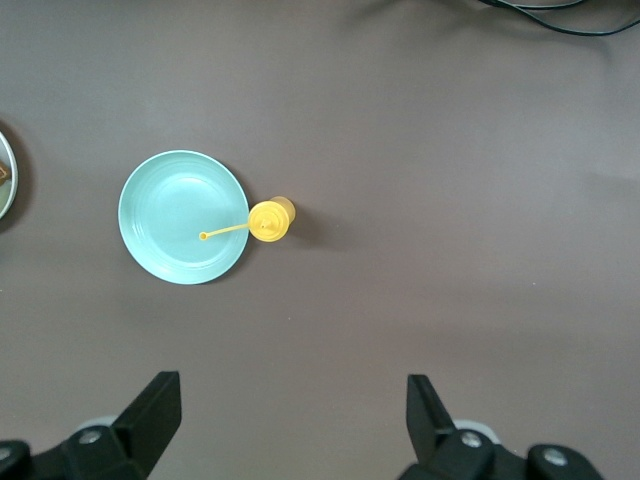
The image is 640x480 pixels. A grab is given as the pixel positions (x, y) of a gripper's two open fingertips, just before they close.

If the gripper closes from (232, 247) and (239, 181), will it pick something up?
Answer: No

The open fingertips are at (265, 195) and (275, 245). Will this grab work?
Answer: Yes

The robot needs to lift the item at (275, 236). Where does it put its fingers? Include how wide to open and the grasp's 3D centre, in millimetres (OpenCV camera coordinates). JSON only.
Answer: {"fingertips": [[256, 195], [283, 245]], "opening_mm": 68, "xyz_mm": [-63, -25, 463]}

